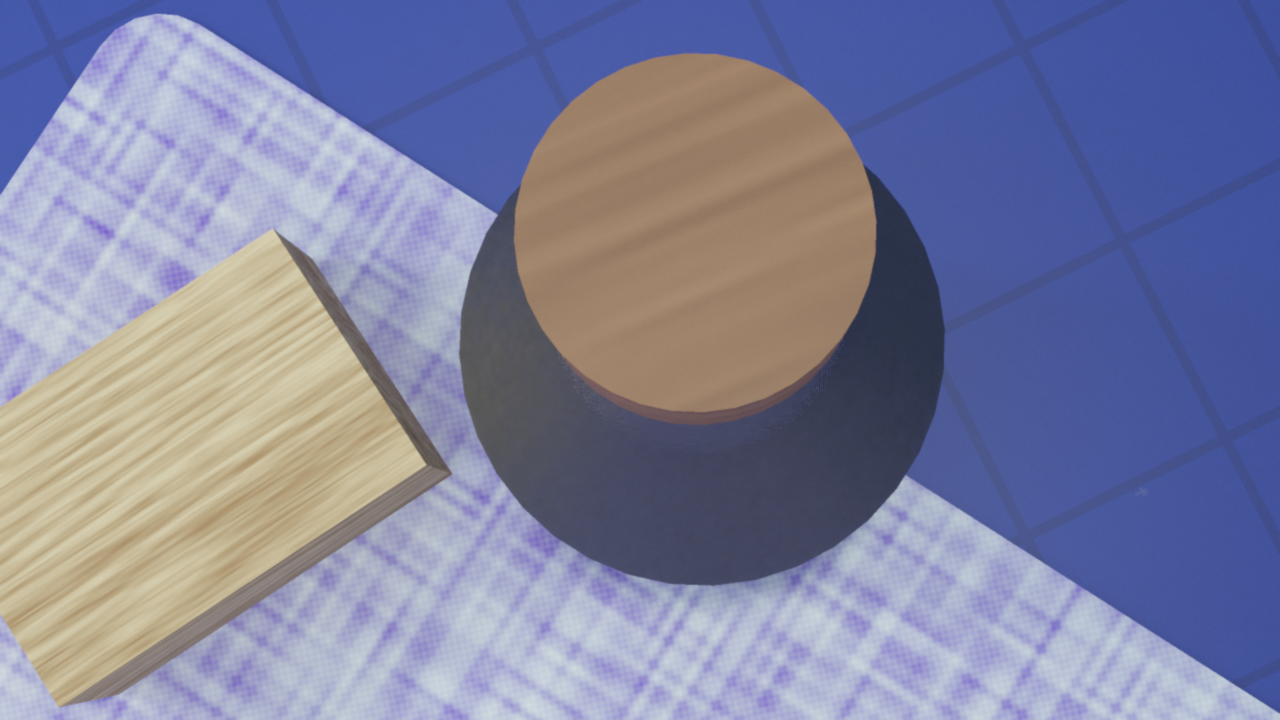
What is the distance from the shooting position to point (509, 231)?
0.271m

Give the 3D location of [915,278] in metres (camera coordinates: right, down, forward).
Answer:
(0.033, -0.010, 0.271)

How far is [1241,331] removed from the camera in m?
0.418

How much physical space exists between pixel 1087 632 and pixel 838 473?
16.7 cm

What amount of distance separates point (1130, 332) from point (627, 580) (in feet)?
0.338

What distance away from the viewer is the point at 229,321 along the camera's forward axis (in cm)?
38.4

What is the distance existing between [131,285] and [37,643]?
76mm

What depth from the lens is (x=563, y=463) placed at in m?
0.259

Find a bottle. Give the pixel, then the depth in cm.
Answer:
(701,325), 18.8 cm

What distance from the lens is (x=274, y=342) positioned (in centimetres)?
38.3

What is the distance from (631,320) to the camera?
188 millimetres

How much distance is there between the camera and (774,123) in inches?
7.44

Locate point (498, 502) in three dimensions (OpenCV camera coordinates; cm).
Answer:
(-2.6, 2.6, 41.8)

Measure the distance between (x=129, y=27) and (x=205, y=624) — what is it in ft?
0.376

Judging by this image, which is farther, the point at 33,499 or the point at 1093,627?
the point at 1093,627

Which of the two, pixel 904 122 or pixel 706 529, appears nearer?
pixel 706 529

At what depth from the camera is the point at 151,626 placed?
380mm

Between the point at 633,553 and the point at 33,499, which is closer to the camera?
the point at 633,553
